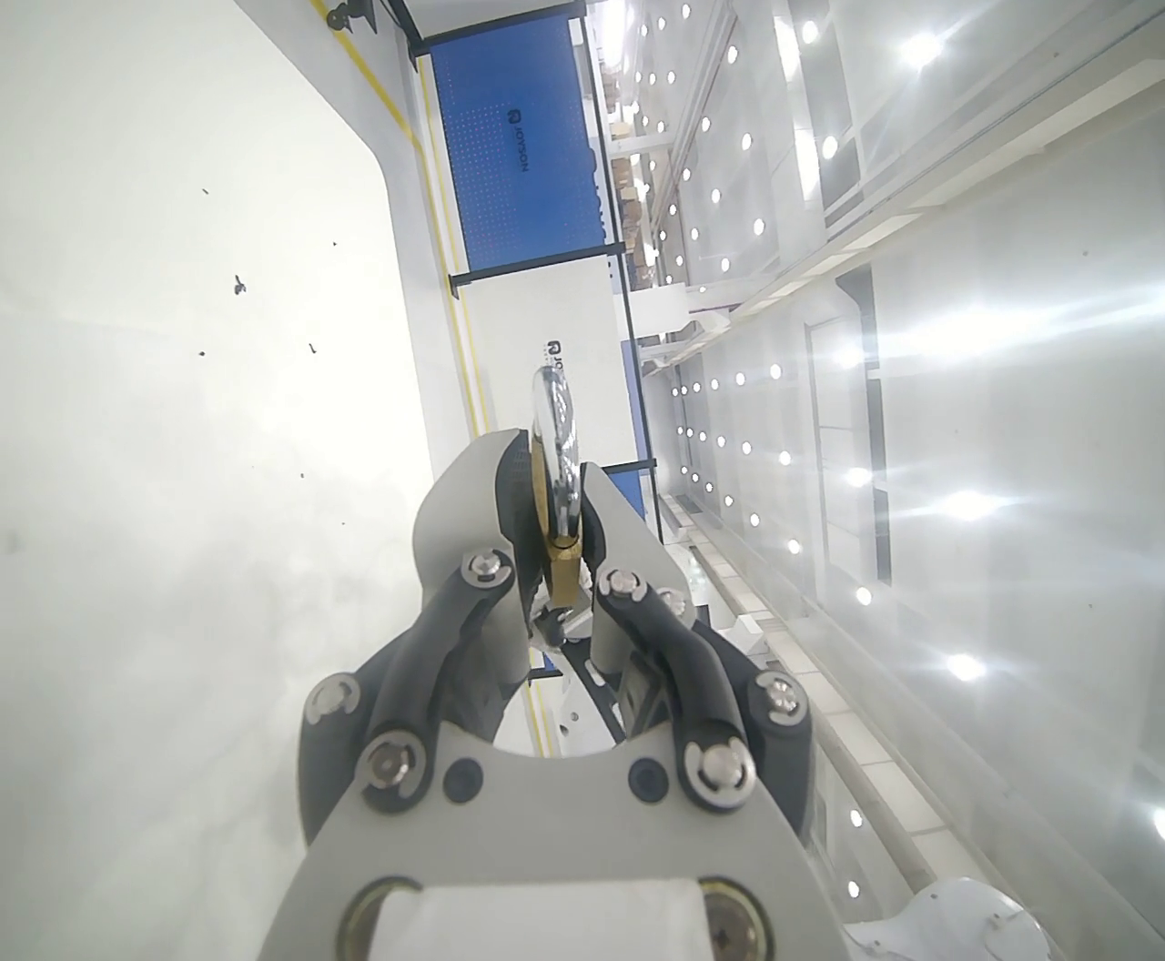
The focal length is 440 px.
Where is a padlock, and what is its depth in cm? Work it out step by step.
Location: (563, 558)
Edges: (546, 366), (568, 608)
Span in pixels = sqrt((568 - 546)**2 + (608 - 366)**2) = 243 px
True span ~ 6.7 cm
Depth = focal length * true span / span in pixels = 440 * 6.7 / 243 = 12.1 cm
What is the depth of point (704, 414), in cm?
720.4
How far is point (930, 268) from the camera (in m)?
3.48
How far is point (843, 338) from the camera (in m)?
4.48
